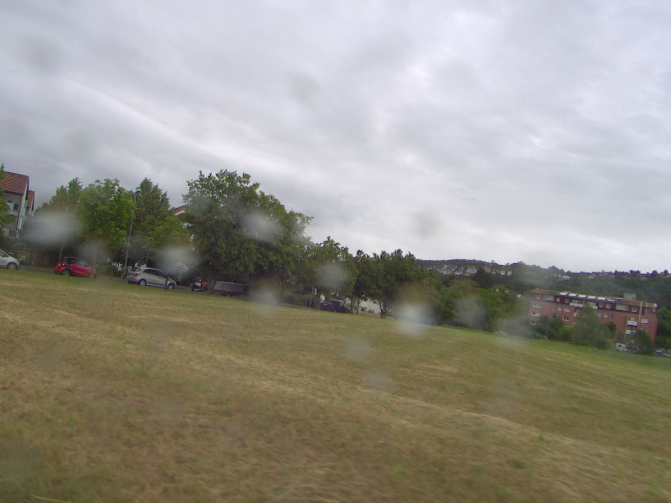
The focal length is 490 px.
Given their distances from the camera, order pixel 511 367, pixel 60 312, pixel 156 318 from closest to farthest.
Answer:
pixel 60 312, pixel 156 318, pixel 511 367

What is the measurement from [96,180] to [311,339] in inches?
998

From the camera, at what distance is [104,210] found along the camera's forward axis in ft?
105

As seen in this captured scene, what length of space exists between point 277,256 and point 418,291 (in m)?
26.2

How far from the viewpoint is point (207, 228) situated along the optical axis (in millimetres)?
39217

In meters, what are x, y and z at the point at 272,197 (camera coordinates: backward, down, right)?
(-44.32, -4.71, -5.77)

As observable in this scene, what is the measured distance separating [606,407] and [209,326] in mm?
9381

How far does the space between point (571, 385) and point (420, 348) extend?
5.49 meters

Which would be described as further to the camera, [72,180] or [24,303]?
[72,180]

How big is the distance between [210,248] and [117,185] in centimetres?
872

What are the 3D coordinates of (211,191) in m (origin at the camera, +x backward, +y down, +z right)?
(-41.82, -5.02, -10.73)

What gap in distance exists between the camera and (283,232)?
45255 millimetres

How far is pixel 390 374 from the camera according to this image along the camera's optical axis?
375 inches

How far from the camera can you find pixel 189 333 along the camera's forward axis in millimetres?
10764

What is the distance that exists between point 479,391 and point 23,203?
198ft

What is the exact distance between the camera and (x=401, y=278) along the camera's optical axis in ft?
204

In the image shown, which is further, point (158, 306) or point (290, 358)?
point (158, 306)

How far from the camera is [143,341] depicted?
27.5ft

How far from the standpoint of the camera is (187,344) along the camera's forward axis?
352 inches

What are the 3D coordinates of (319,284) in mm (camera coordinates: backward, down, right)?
(-48479, 3148, -1630)

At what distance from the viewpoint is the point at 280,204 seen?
45.2 meters

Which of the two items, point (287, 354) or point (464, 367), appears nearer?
point (287, 354)

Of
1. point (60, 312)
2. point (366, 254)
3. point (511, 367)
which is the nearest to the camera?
point (60, 312)
